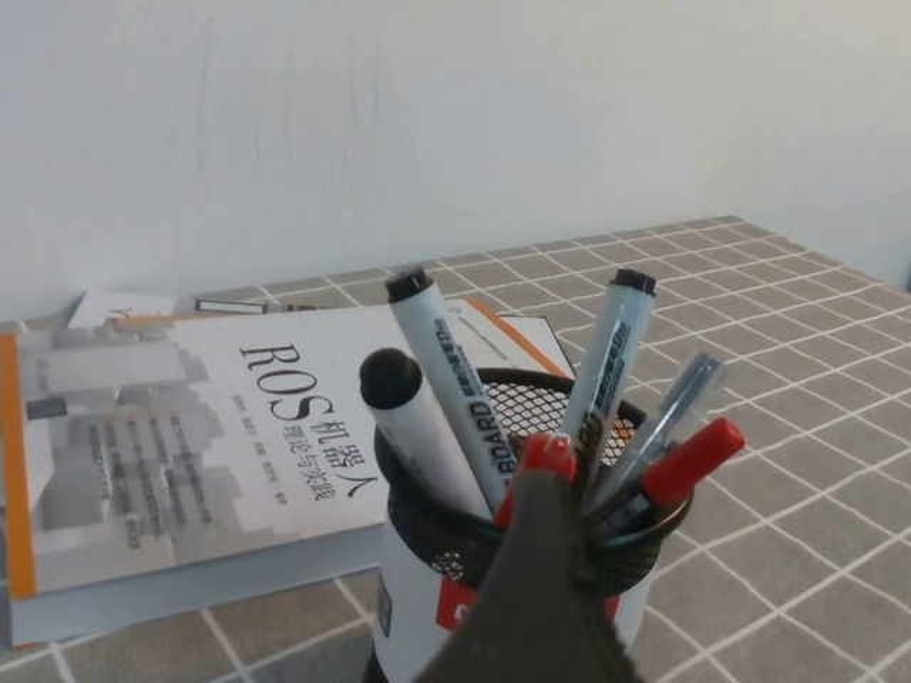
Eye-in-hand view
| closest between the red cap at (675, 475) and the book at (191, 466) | the red cap |
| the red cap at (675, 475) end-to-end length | 3 centimetres |
